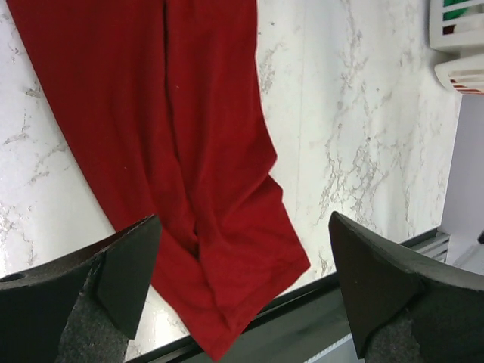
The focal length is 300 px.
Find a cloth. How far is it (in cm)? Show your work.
Location: (197, 151)
Opposite edges: (91, 188), (262, 116)
Span in the image = sqrt((262 - 91)^2 + (188 - 116)^2) = 186 px
Physical span ≈ 19.7 cm
Distance = focal length * physical span / span in the image = 300 * 19.7 / 186 = 31.8 cm
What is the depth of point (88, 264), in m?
0.09
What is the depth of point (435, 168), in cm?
66.7
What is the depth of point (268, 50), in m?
0.35
